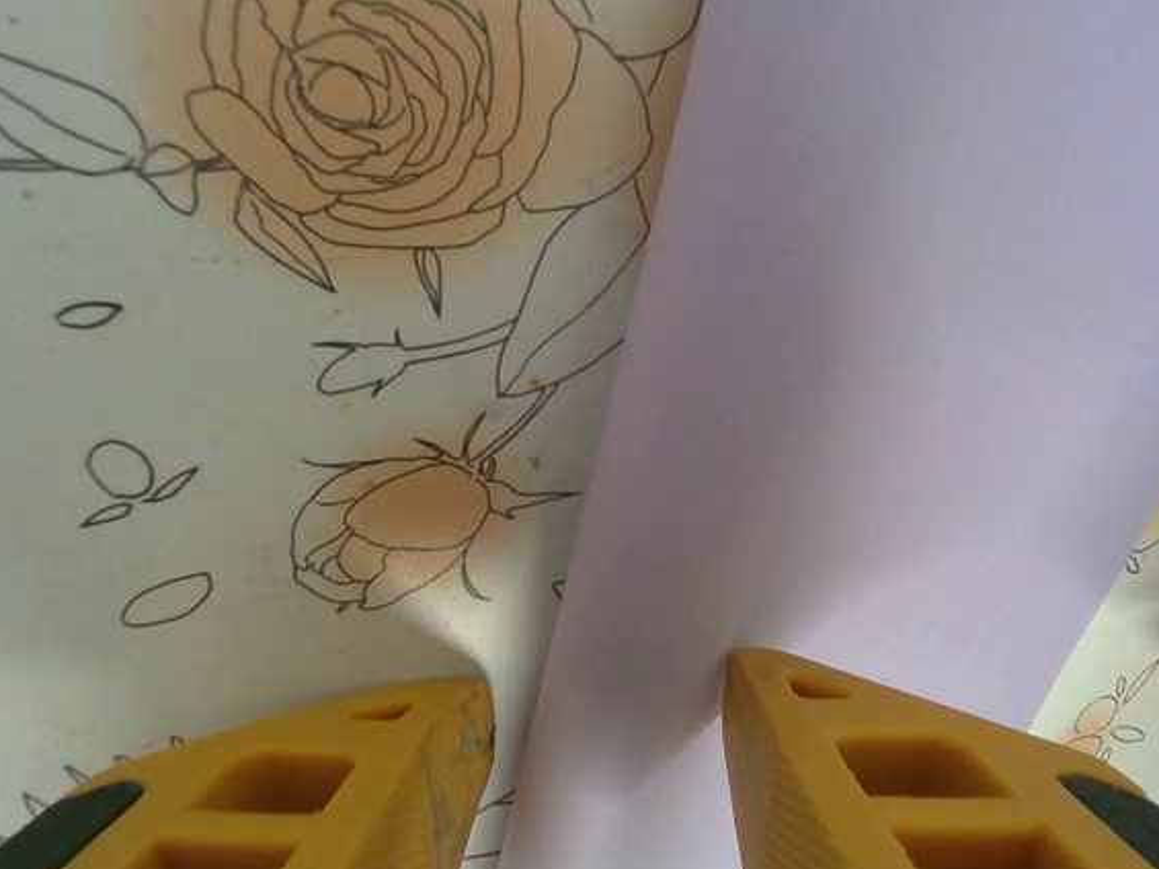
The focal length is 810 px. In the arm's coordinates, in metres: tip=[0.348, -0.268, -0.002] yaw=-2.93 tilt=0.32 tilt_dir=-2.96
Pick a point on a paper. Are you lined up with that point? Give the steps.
Paper: at (934, 341)
Spot straight below the gripper: (592, 692)
Gap right in the image ≈ 0.039 m
Gap up in the image ≈ 0.039 m
Image right, in the arm's axes = (cos(yaw), sin(yaw)) = (cos(-2.93), sin(-2.93)) = (-0.978, -0.210)
Image up, in the arm's axes = (-sin(yaw), cos(yaw)) = (0.210, -0.978)
Move = gap right × image right + gap up × image up = 0.039 × (-0.978, -0.210) + 0.039 × (0.210, -0.978) = (-0.030, -0.046) m
New position = tip + move = (0.348, -0.268) + (-0.030, -0.046) = (0.318, -0.314) m
Length of the move = √((-0.030)² + (-0.046)²) = 0.055 m
Lined up (within 0.02 m)? 0.055 ≥ 0.02, so no
